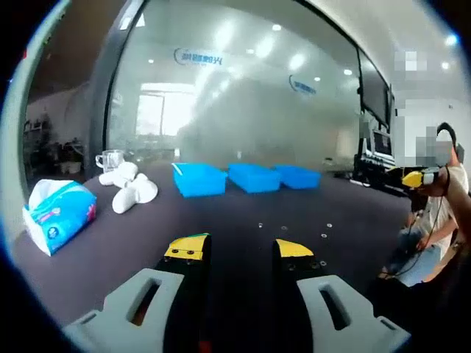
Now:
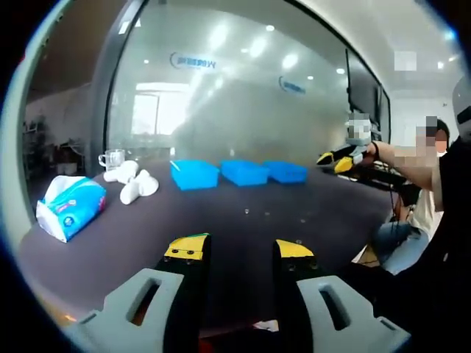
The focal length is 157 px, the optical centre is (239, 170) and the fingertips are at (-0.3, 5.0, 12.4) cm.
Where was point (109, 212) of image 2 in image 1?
[100, 221]
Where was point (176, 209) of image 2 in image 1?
[177, 222]
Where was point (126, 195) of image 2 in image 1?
[119, 202]
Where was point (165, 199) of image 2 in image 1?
[165, 207]
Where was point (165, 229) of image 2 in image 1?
[164, 240]
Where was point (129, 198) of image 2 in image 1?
[123, 206]
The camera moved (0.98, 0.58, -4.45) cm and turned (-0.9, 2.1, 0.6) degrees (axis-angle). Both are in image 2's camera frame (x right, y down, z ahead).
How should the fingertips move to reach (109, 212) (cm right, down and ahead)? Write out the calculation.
Same point in image 1: (100, 221)
Lens distortion: too large to triangulate
Depth by eye ≈ 21.6 cm
Right of the camera ≈ -25.4 cm
Down from the camera ≈ 8.1 cm
Offset = (right, down, depth) − fingertips = (-25.4, 8.1, 21.6) − (-0.3, 5.0, 12.4) = (-25.1, 3.1, 9.2) cm
Between the fingers? no
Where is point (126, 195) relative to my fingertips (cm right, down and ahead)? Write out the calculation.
Same point in image 1: (119, 202)
Lens distortion: too large to triangulate
Depth by eye ≈ 25.5 cm
Right of the camera ≈ -23.2 cm
Down from the camera ≈ 5.1 cm
Offset = (right, down, depth) − fingertips = (-23.2, 5.1, 25.5) − (-0.3, 5.0, 12.4) = (-22.9, 0.1, 13.1) cm
Between the fingers? no
